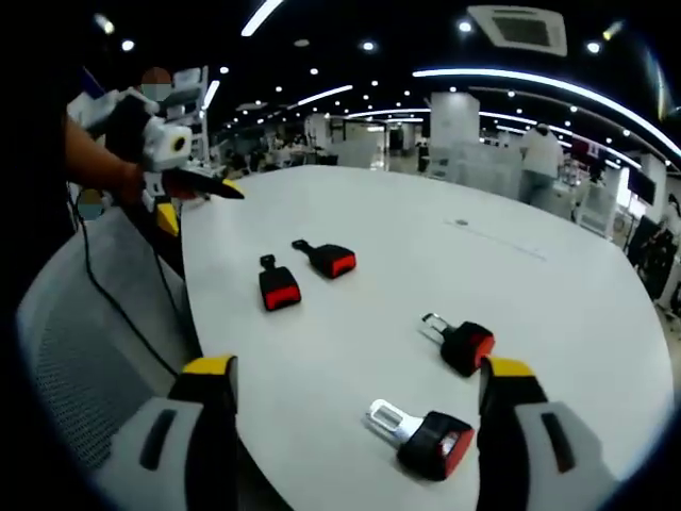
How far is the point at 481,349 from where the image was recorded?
0.18 metres

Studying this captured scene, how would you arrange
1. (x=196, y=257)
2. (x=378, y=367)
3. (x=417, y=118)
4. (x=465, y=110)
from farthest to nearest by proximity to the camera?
(x=417, y=118), (x=465, y=110), (x=196, y=257), (x=378, y=367)

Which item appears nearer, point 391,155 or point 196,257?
point 196,257

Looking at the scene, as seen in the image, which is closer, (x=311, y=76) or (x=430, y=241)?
(x=430, y=241)

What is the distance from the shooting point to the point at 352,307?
0.930 ft

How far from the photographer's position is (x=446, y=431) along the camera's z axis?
114 millimetres

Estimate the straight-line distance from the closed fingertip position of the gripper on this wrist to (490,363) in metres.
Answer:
0.08

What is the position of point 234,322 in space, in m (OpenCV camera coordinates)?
(-0.146, 0.079, 0.257)

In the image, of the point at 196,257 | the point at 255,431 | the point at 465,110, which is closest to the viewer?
the point at 255,431

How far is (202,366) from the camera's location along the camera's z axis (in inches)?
2.62

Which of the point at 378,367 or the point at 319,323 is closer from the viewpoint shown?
the point at 378,367

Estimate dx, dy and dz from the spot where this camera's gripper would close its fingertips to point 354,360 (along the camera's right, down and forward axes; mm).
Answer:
(3, 39, 87)

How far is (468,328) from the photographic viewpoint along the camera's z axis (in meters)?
0.20

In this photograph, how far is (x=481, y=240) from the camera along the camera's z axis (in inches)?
18.09

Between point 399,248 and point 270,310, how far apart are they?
26.3 cm

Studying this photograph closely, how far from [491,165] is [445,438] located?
128.2 cm

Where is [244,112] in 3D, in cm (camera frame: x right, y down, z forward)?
(-290.5, -417.9, 481.0)

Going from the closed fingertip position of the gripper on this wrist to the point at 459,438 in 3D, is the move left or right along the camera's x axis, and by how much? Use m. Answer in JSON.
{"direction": "right", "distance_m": 0.074}

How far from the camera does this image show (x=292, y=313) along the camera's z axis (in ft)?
0.90

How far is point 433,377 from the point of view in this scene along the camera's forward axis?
18.7 cm

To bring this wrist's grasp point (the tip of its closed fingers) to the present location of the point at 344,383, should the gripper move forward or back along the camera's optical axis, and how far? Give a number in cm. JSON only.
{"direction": "forward", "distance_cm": 6.3}

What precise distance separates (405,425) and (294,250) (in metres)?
0.35

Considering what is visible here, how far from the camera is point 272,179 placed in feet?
4.19

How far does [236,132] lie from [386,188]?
20.646ft

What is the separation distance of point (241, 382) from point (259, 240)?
35.0cm

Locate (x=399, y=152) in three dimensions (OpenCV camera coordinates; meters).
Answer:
(1.335, -2.793, 5.221)

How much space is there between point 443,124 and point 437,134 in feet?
0.95
